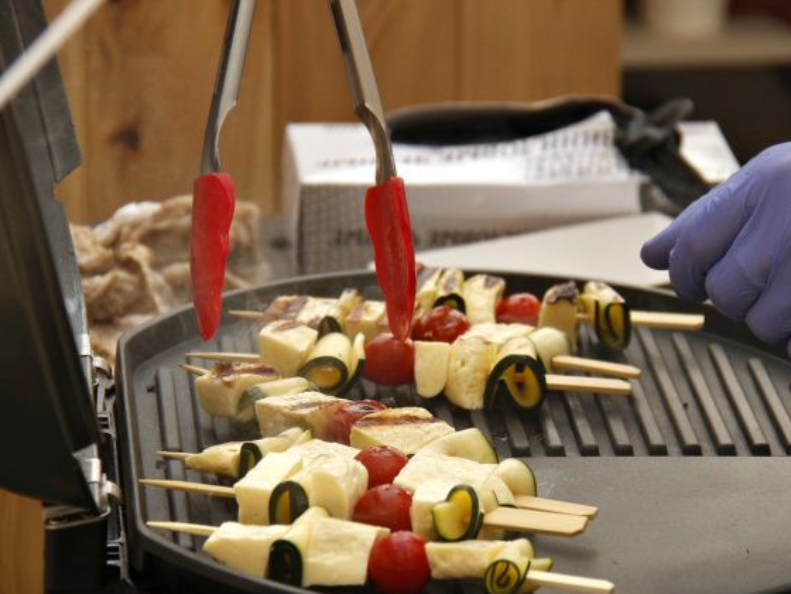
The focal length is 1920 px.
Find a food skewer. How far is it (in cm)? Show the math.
Pixel: (528, 576)
Edges: (147, 525), (613, 589)
Size in pixels = sqrt((613 - 147)^2 + (589 - 525)^2) = 470 px
Real size ≈ 21.9 cm
Depth = focal length * real size / size in pixels = 1920 * 21.9 / 470 = 89.5 cm
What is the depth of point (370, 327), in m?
1.173
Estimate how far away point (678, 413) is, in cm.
111.2
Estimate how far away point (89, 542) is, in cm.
92.9
